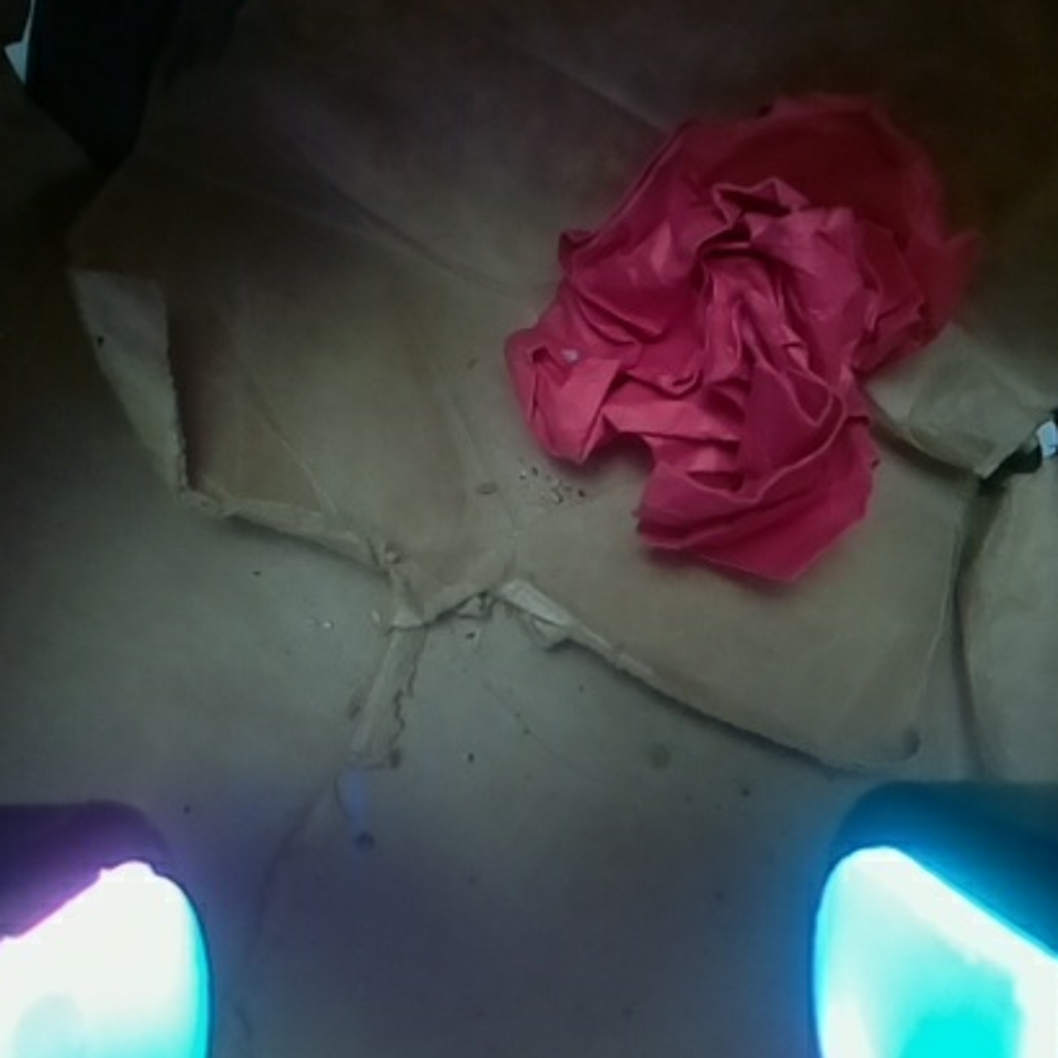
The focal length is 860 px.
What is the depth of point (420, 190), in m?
0.139
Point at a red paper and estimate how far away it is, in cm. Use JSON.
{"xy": [779, 259], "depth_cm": 10.9}
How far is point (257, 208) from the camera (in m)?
0.136
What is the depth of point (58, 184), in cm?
13.0
